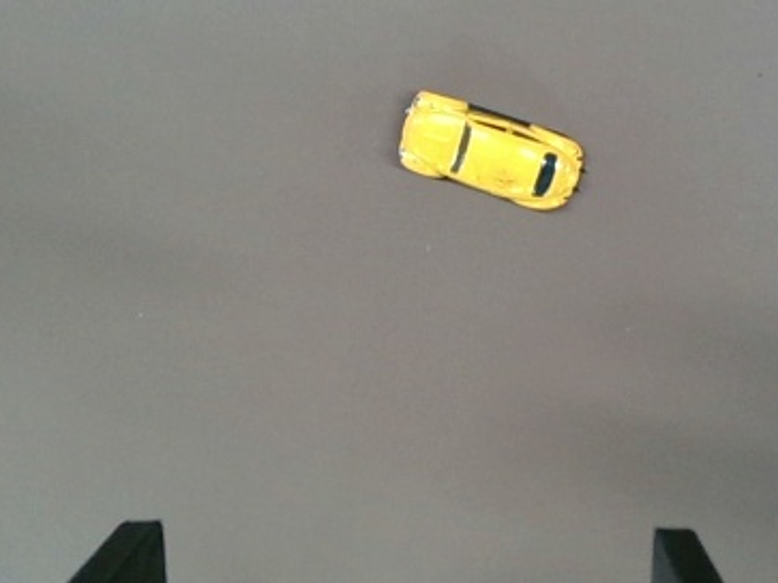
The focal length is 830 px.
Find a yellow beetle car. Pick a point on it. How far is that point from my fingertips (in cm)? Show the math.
Where the fingertips would meet: pixel (415, 545), depth: about 16.4 cm
Yellow beetle car: pixel (472, 144), depth: about 46.8 cm
Forward = object depth - fingertip depth = 46.8 - 16.4 = 30.4 cm
Right of the fingertips: about 1.2 cm
Down from the fingertips: about -11.5 cm
Distance = sqrt(forward^2 + right^2 + down^2) = sqrt(30.4^2 + 1.2^2 + (-11.5)^2) = 32.5 cm
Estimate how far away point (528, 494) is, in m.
0.551
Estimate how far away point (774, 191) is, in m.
0.491
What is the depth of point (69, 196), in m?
0.526
